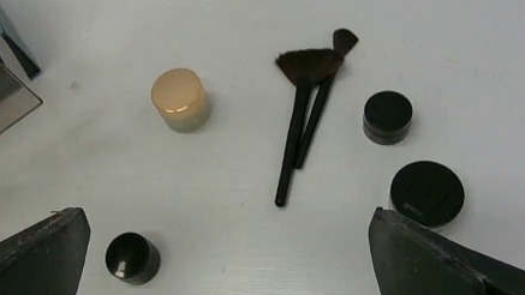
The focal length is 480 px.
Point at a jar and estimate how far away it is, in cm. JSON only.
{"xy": [179, 95], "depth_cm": 49.5}
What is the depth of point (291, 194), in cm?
46.9
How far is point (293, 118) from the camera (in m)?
0.496
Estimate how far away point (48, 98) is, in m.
0.593
